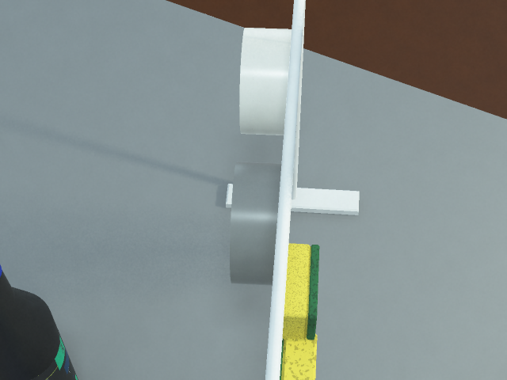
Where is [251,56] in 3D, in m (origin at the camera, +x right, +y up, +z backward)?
(-0.002, 0.116, -0.814)

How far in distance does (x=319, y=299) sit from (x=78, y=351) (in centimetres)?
27.6

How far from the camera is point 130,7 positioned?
1.340 metres

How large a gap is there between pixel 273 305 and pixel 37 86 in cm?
72.7

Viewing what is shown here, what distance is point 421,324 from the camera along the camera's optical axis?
104.8 cm

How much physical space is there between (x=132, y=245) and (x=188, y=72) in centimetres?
27.8

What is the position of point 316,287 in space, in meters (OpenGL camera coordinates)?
(0.044, -0.068, -0.655)

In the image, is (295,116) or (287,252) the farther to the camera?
(295,116)

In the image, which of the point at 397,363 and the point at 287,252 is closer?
the point at 287,252

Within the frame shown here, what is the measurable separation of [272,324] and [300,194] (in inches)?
20.56

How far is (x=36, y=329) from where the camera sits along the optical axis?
825mm

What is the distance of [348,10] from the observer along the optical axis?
246.4cm

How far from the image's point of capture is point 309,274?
662 millimetres

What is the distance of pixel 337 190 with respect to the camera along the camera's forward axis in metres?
1.139

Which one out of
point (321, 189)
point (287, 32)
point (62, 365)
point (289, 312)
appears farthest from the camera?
point (321, 189)

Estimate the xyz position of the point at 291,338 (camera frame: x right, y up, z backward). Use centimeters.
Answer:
(2.7, -10.6, -67.1)

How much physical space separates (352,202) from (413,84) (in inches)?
49.17

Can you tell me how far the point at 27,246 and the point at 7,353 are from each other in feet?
1.018

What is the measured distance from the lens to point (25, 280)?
1086 millimetres

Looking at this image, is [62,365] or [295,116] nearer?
[295,116]

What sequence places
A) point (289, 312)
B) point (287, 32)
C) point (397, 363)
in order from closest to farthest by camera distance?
point (289, 312)
point (287, 32)
point (397, 363)

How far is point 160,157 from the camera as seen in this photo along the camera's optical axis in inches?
46.68

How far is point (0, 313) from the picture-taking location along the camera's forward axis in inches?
31.16
